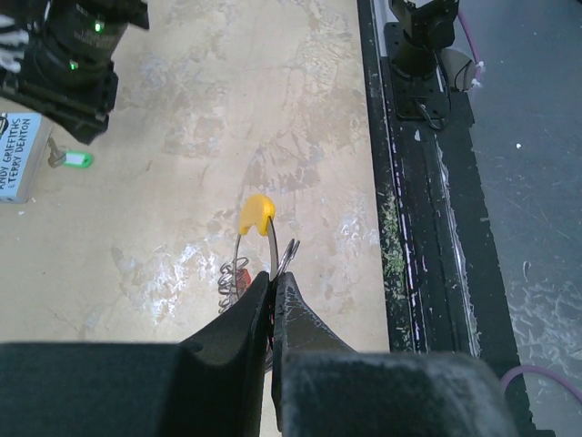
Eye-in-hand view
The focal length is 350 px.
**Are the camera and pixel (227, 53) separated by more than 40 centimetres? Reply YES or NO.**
YES

